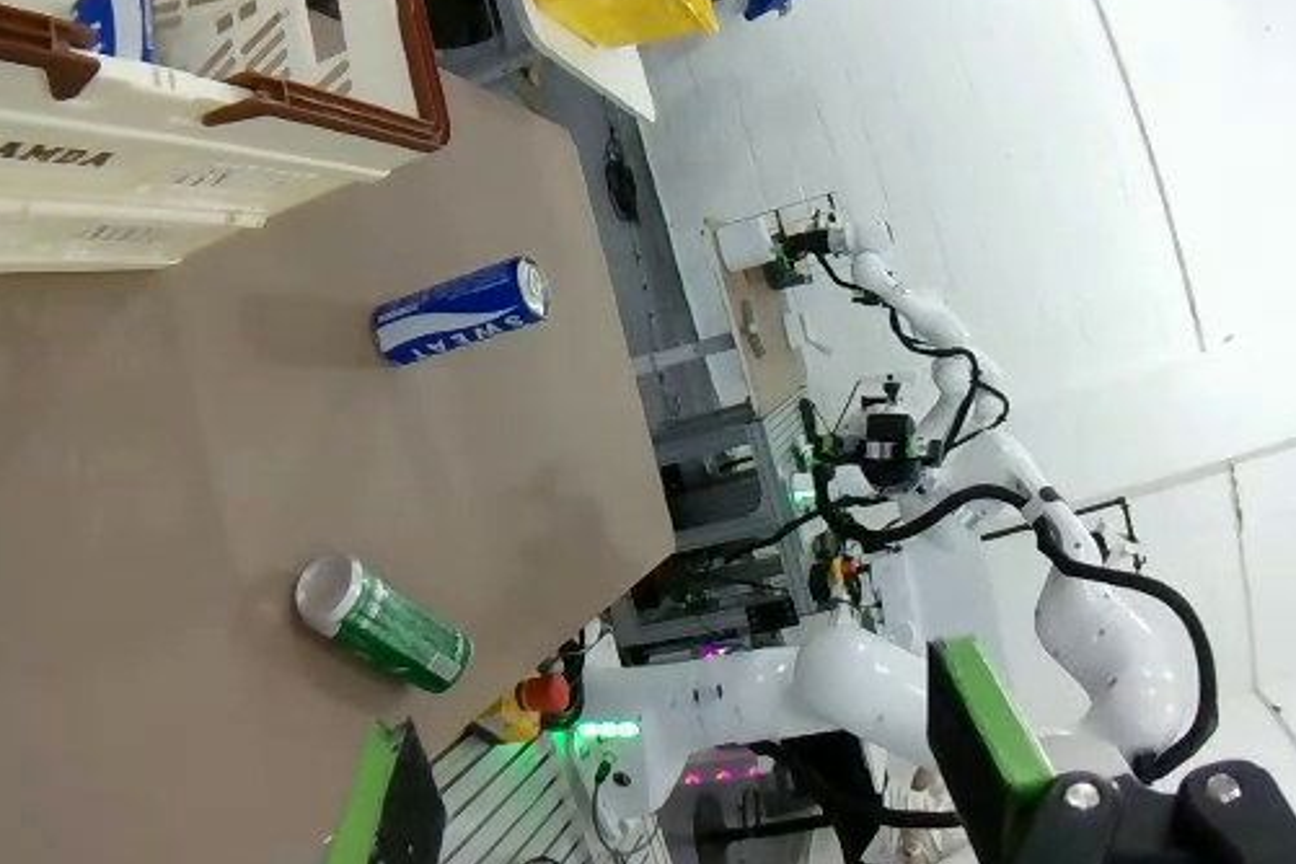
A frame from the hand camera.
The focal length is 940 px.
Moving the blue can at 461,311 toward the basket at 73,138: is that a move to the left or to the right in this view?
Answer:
left
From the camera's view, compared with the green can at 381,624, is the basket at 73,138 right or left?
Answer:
left
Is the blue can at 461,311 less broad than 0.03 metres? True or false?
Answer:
false
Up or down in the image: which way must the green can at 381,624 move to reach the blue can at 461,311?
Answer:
up
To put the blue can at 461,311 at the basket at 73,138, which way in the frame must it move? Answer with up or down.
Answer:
up
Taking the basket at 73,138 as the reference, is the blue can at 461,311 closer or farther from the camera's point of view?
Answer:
farther
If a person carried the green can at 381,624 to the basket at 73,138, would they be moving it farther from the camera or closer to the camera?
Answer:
closer
